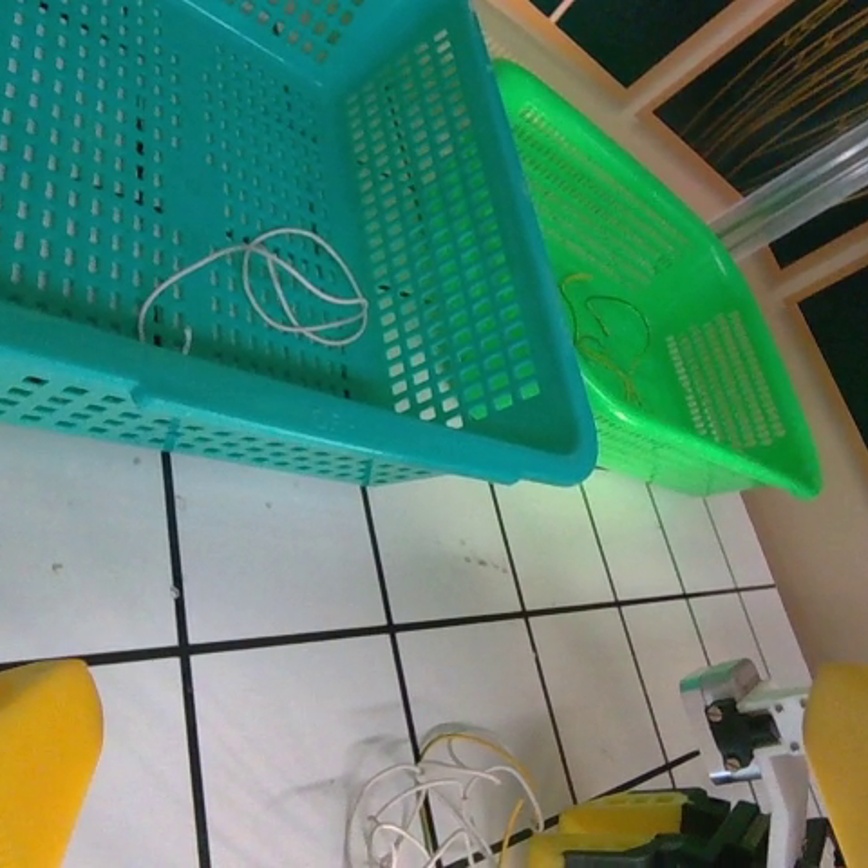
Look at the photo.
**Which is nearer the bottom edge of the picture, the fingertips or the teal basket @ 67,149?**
the fingertips

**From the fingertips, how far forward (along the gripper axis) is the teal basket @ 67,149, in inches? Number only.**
10.0

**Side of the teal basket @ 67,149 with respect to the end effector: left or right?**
left

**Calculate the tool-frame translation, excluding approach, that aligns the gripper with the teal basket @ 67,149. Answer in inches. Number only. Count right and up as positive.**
-6.3, 1.9

